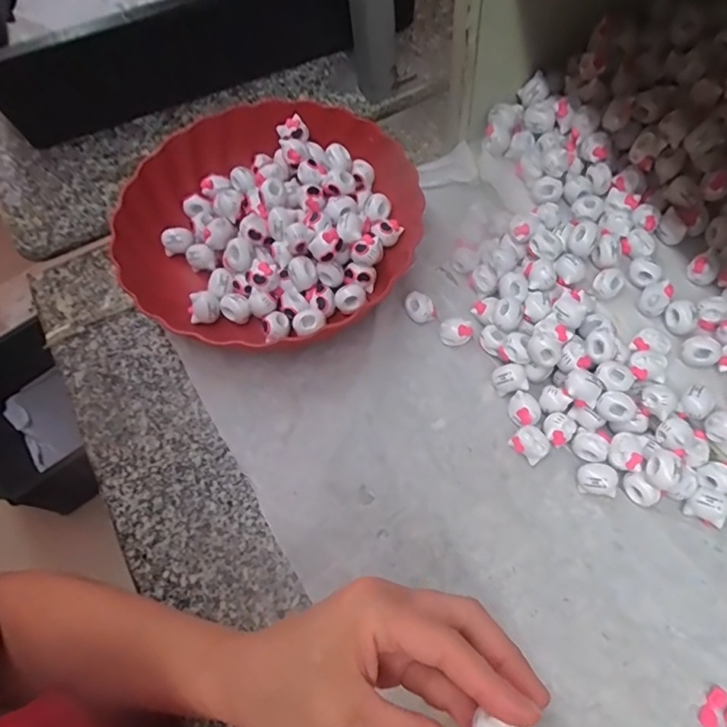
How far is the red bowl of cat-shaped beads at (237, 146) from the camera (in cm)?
42.7
